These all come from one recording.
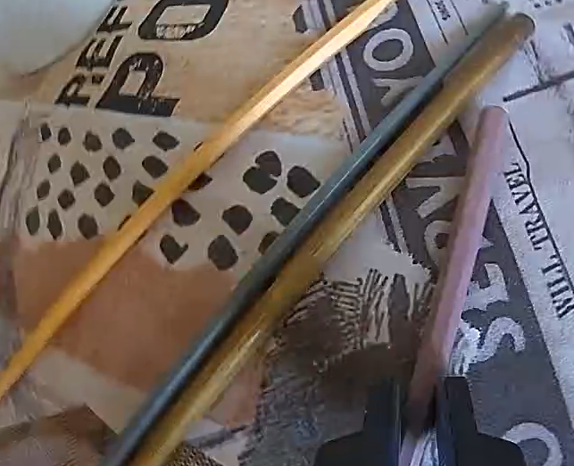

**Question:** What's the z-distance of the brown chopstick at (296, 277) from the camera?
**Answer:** Around 14.2 centimeters.

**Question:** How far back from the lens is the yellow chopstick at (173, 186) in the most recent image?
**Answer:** Around 17.0 centimeters.

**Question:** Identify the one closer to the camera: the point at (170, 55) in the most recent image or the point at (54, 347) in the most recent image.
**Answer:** The point at (54, 347) in the most recent image.

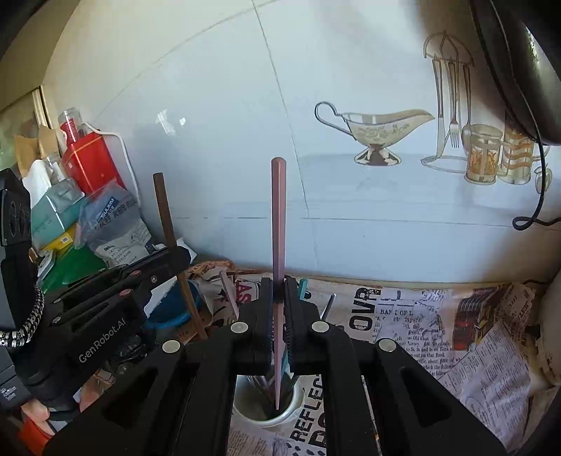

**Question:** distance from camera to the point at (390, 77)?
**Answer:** Around 15.4 centimeters.

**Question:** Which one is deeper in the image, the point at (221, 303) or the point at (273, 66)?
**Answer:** The point at (221, 303).

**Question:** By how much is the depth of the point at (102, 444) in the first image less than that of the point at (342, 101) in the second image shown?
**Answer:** 3.8 centimeters.

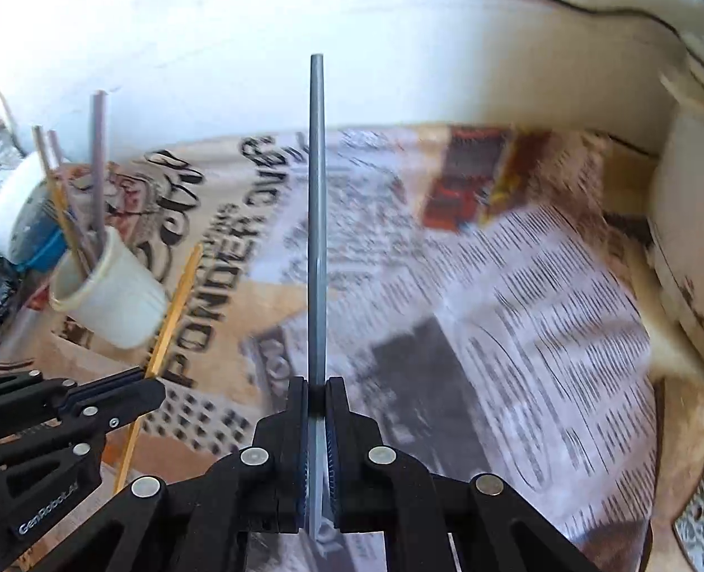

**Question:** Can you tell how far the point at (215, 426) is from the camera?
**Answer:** Around 23.2 centimeters.

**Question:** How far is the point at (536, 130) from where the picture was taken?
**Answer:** Around 28.9 centimeters.

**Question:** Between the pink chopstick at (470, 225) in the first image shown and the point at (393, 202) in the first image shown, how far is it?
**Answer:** Around 2.3 centimeters.

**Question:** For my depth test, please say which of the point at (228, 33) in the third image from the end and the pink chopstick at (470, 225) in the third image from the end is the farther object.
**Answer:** The point at (228, 33) in the third image from the end.

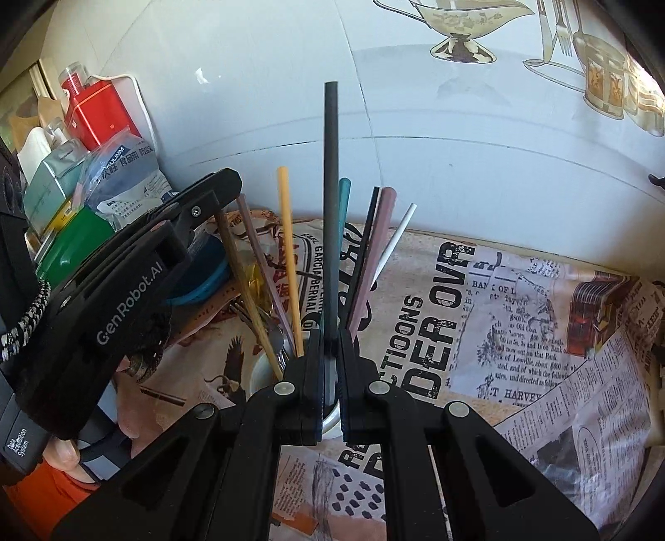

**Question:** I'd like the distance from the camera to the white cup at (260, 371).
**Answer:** Around 20.4 centimeters.

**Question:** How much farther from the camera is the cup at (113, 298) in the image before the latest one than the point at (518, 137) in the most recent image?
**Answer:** 8.2 centimeters.

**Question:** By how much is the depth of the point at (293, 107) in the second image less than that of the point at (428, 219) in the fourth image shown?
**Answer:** 7.3 centimeters.

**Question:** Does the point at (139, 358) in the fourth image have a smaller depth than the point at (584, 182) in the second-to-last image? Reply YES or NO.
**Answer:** NO.

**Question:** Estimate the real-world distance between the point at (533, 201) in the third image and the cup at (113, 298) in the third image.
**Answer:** Around 39.8 centimeters.

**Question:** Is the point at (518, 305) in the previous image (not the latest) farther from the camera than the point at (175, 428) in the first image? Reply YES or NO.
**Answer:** YES.

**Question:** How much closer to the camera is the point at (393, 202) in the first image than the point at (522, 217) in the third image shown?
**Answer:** 15.0 centimeters.

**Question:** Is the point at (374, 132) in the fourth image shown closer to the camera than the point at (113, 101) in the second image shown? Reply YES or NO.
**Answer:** YES.

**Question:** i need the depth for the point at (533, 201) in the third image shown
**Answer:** Around 30.4 centimeters.

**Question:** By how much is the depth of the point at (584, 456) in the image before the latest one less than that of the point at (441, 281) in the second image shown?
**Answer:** 11.2 centimeters.

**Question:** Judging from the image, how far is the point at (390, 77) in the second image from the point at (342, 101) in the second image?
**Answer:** Around 6.1 centimeters.

